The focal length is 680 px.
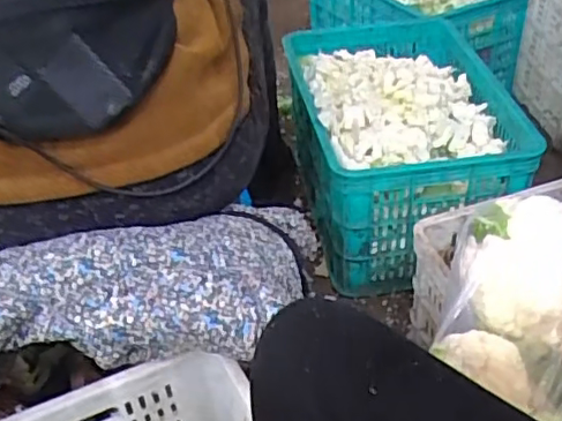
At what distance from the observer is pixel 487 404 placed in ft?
1.51

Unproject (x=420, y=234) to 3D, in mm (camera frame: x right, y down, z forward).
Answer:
(187, 33, 900)

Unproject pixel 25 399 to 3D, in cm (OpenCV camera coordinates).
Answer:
(-37.6, 28.2, 103.3)

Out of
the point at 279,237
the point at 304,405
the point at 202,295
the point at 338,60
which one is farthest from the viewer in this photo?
the point at 338,60

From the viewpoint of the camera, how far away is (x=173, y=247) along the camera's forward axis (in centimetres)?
72.9

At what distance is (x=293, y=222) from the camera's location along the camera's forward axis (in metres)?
0.88

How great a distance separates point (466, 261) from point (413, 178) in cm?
29.3

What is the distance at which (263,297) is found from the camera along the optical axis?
2.239ft

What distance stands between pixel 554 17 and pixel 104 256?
1185mm

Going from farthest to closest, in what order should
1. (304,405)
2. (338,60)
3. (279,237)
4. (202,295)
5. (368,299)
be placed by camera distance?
(338,60), (368,299), (279,237), (202,295), (304,405)

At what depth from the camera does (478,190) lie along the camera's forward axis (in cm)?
107.2

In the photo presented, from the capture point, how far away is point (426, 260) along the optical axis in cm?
89.6

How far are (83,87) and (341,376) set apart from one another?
0.40 metres

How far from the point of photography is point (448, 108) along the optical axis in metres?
1.17

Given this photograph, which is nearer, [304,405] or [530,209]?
[304,405]

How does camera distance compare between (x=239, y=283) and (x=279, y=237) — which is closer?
(x=239, y=283)

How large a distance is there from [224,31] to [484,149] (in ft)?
1.82

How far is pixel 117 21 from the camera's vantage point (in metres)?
0.69

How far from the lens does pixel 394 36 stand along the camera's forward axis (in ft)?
4.90

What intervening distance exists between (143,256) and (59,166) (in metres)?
0.12

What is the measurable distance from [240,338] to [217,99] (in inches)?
11.18

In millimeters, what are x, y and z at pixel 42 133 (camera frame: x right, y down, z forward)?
(-231, -73, 701)

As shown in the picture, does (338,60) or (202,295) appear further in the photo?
(338,60)
